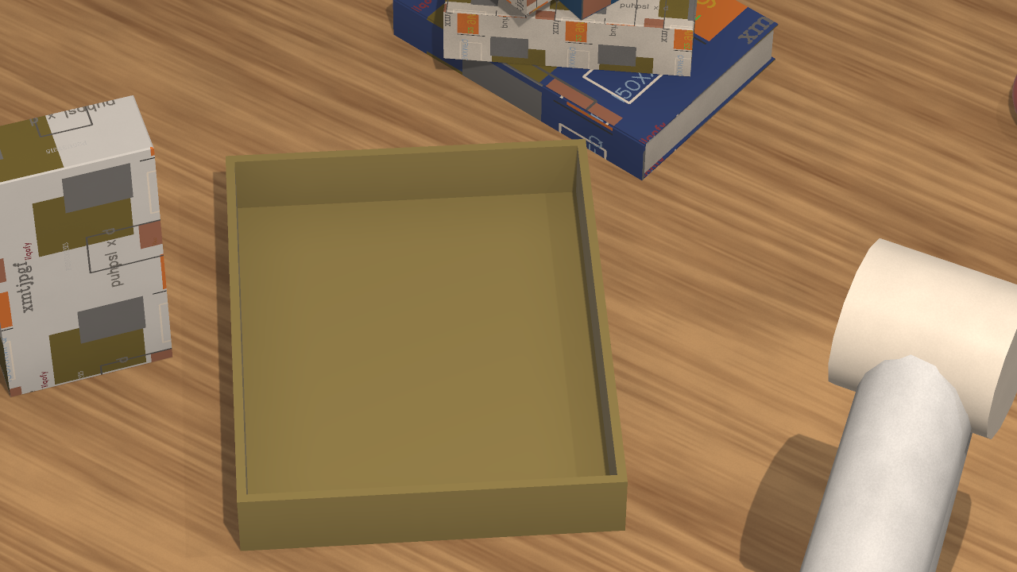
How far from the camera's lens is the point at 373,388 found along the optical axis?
2042 mm

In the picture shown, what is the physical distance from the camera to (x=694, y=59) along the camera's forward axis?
2.177m

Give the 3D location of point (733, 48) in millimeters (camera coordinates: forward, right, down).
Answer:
(2184, 132, -139)

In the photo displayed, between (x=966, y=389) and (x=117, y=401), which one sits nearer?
(x=966, y=389)

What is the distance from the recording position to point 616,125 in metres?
2.140

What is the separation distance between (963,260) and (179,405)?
0.451 m

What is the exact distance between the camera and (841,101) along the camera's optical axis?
2.197 m

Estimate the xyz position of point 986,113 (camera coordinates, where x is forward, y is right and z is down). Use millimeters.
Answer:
(2191, 281, -102)

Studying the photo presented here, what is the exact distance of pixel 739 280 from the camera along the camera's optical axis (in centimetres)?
210.1

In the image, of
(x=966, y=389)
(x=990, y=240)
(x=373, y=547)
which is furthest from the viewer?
(x=990, y=240)

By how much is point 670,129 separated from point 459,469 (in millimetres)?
269

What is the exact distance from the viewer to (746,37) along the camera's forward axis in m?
2.190

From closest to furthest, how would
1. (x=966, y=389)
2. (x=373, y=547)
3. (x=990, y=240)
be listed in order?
1. (x=966, y=389)
2. (x=373, y=547)
3. (x=990, y=240)

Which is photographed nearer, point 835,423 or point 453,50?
point 835,423

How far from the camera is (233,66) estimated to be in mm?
2212

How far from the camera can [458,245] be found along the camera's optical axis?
2113 millimetres

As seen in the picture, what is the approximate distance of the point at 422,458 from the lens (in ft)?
6.591

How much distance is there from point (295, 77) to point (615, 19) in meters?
0.200

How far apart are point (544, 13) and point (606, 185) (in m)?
0.105

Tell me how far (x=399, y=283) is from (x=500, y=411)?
110 mm

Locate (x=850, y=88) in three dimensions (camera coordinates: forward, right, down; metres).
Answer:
(2.204, 0.202, -0.117)

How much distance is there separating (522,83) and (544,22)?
1.77 inches
